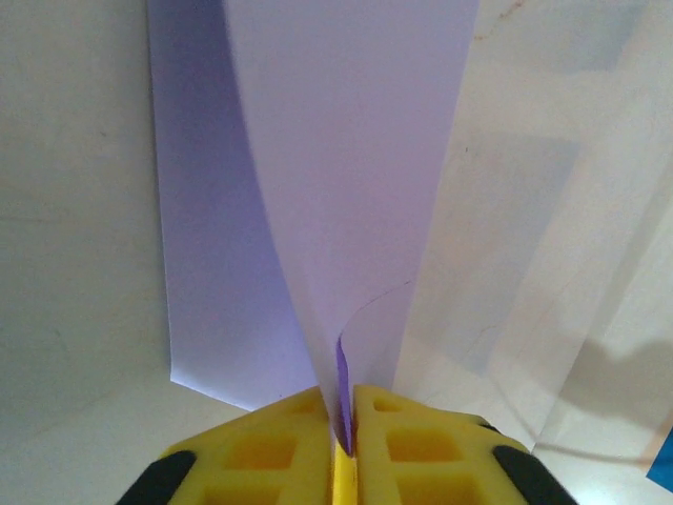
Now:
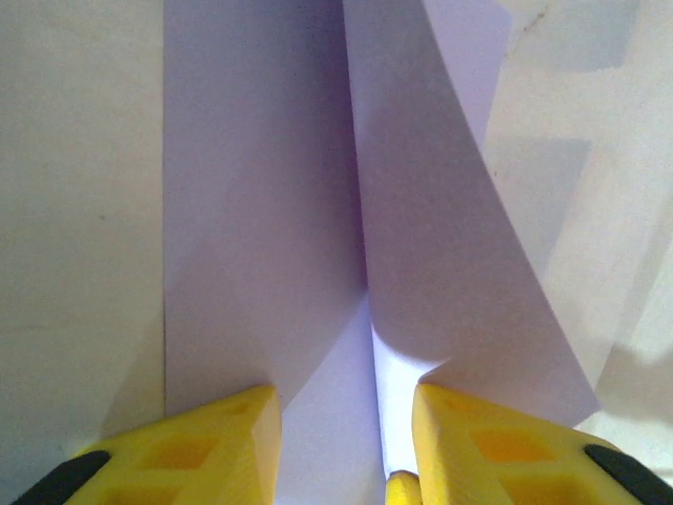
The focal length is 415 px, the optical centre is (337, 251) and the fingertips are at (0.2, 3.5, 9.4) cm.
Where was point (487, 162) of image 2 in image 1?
[452, 145]
